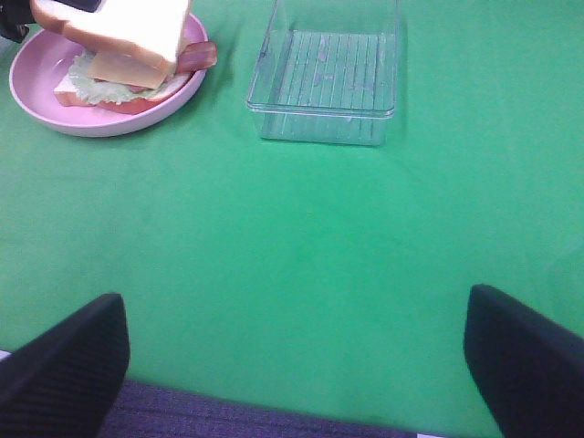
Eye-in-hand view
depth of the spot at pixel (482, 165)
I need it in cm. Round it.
40cm, roughly.
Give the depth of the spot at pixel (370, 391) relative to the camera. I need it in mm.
Maybe 299mm.
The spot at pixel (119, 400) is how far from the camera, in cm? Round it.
Estimated at 31cm.
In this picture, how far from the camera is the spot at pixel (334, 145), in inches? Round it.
17in or so.
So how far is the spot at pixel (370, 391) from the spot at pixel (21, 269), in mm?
They're about 283mm apart.
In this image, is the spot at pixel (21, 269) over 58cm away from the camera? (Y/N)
N.
